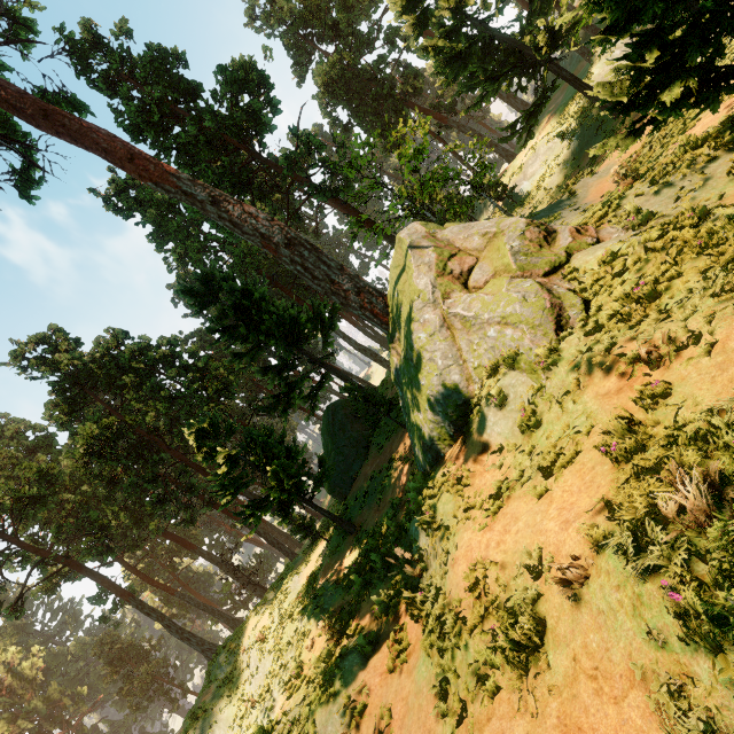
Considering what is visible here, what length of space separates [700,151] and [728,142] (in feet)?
1.79

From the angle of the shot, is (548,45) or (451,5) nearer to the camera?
(548,45)

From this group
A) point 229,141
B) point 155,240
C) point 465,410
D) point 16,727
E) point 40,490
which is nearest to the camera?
point 465,410

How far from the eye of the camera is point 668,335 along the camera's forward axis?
4.93 metres

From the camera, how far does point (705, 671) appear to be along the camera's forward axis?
257cm

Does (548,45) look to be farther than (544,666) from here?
Yes

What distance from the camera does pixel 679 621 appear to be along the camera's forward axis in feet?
8.93

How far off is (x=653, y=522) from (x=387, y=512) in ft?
39.4

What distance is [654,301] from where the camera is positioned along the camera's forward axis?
231 inches

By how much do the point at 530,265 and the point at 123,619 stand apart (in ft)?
345

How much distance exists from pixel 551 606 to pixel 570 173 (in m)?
30.9

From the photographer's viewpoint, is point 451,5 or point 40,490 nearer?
point 451,5

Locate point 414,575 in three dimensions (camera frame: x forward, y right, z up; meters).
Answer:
(8.36, 1.08, -4.74)

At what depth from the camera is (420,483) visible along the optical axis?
1031cm

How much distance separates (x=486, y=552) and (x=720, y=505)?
3.40 metres

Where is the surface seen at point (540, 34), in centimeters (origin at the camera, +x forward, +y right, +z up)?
(1827, 865, 1652)

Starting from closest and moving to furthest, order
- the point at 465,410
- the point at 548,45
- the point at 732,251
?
the point at 732,251
the point at 465,410
the point at 548,45

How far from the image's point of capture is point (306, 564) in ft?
87.2

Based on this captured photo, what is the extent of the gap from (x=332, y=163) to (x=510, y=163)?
27.4m

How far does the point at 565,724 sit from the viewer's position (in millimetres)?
3510

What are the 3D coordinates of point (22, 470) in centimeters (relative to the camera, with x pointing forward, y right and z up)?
(2788, -2618, -788)

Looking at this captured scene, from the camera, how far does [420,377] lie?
1036 centimetres

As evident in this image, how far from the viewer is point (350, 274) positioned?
15953 millimetres
